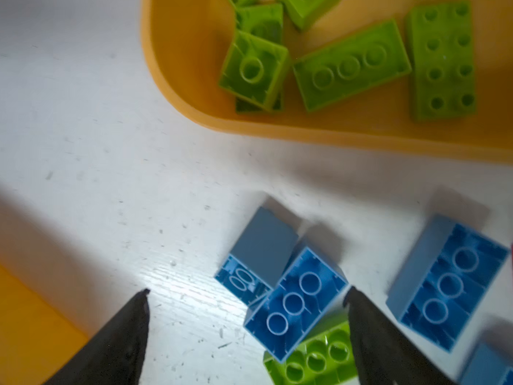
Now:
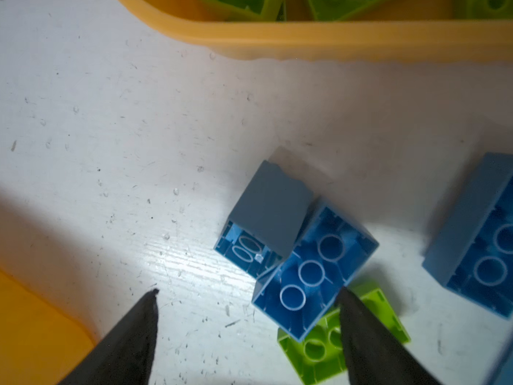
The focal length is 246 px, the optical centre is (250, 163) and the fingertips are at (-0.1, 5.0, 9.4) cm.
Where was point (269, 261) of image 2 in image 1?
[259, 291]
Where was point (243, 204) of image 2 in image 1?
[242, 241]
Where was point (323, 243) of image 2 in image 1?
[304, 279]
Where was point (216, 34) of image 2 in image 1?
[231, 127]
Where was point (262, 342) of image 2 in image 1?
[249, 364]
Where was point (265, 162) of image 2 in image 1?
[261, 208]
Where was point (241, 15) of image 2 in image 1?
[250, 104]
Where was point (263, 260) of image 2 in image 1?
[255, 290]
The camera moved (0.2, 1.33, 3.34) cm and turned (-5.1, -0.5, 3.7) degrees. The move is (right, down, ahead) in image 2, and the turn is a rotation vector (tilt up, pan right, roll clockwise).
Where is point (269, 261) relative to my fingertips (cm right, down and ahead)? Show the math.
Same point in image 1: (259, 291)
Lens distortion: small
Corrected for the turn = (259, 291) rotated by (5.1, 0.5, -3.7) degrees = (268, 264)
Shift in y = 264 − 261 = 3 px, too small to triangulate
Depth ≈ 13.1 cm
Right of the camera ≈ 1.0 cm
Down from the camera ≈ 4.9 cm
From the fingertips = (right, down, depth) − fingertips = (1.0, 4.9, 13.1) − (-0.1, 5.0, 9.4) = (1.1, -0.1, 3.7) cm
Between the fingers? no
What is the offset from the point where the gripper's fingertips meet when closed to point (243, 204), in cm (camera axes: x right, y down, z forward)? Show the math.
Same point in image 1: (242, 241)
Lens distortion: small, but non-square pixels can throw off triangulation
Depth ≈ 11.7 cm
Right of the camera ≈ -0.3 cm
Down from the camera ≈ 1.8 cm
From the fingertips = (right, down, depth) − fingertips = (-0.3, 1.8, 11.7) − (-0.1, 5.0, 9.4) = (-0.2, -3.2, 2.3) cm
Between the fingers? no
